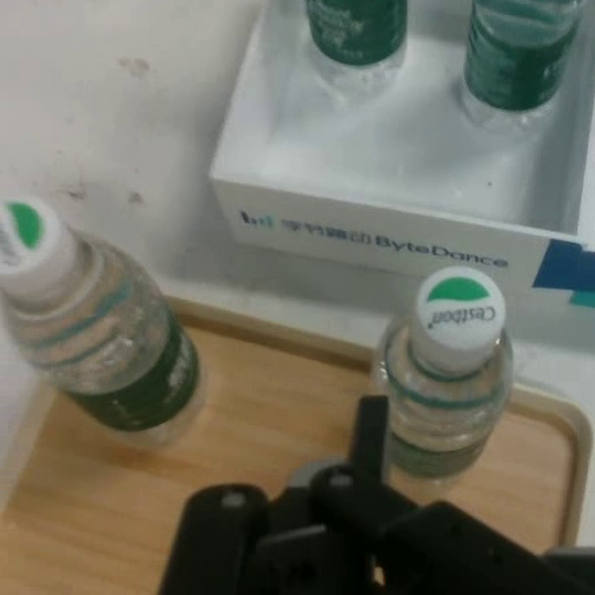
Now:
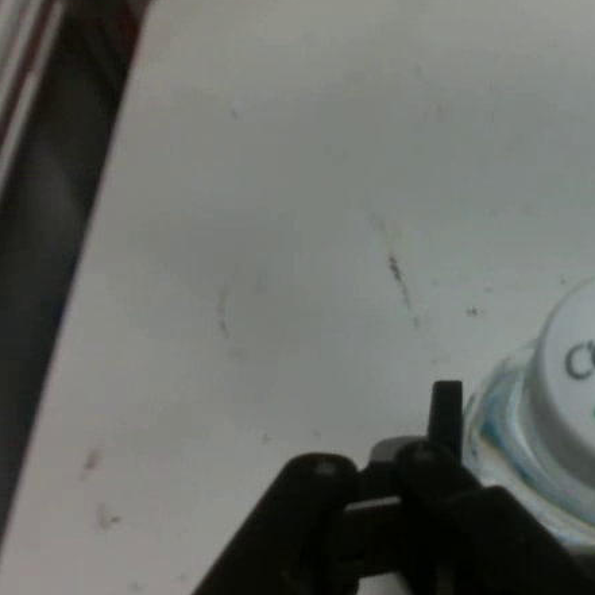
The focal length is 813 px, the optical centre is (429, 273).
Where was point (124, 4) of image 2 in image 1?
out of view
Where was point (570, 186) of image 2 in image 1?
out of view
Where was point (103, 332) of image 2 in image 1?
out of view
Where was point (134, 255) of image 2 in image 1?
out of view
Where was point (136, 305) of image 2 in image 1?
out of view
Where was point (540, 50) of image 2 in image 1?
out of view
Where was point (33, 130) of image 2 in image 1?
out of view
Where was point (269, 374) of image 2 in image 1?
out of view
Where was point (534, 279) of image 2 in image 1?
out of view
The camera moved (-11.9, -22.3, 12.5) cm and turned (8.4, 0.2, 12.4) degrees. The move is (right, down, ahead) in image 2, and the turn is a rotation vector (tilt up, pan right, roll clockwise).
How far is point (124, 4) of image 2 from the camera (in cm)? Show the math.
Same point in image 1: out of view, so can't triangulate
Estimated depth ≈ 85.3 cm
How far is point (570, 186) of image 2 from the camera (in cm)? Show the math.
Same point in image 1: out of view, so can't triangulate
Estimated depth ≈ 57.9 cm
